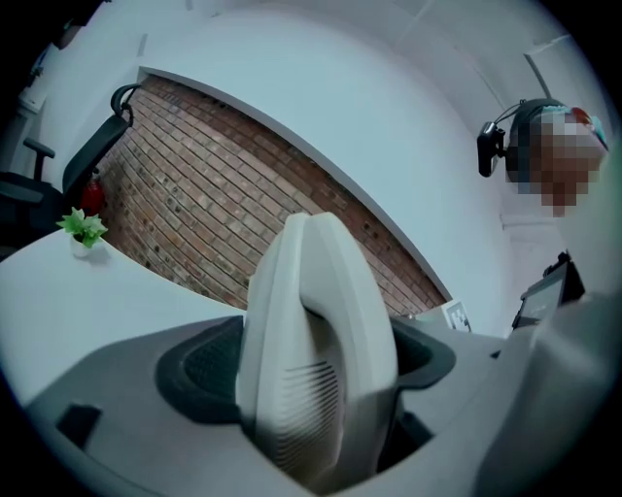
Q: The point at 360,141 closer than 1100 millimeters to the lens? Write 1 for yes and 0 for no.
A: 1
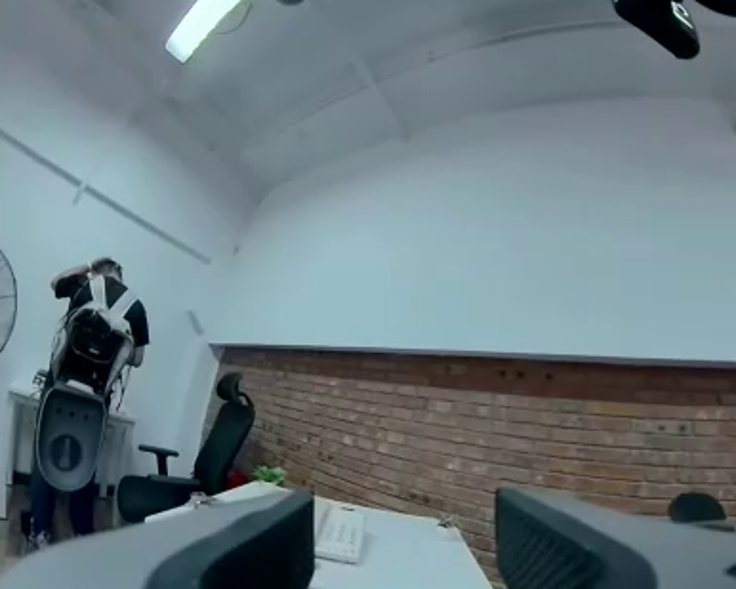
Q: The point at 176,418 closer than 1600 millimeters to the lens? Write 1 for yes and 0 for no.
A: 0
